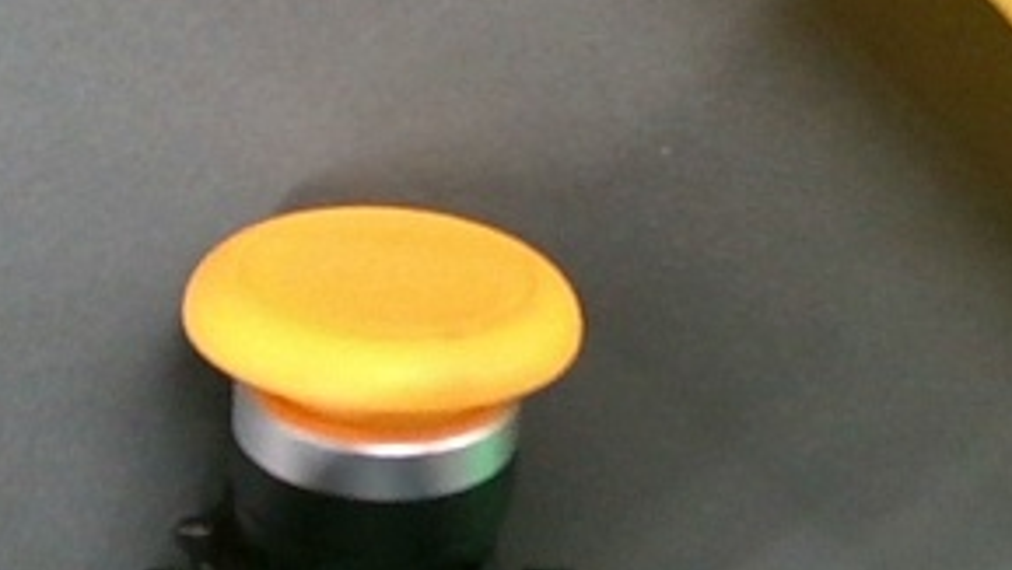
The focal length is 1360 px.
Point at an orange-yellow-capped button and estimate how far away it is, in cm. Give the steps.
Pixel: (376, 323)
Endpoints: (183, 319), (579, 319)
Apparent size = 579 − 183 = 396 px
Actual size ≈ 3.9 cm
Depth = focal length × actual size ÷ apparent size = 1360 × 3.9 ÷ 396 = 13.4 cm
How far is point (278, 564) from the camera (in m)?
0.14
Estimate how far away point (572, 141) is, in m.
0.15
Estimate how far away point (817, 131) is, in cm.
15.6
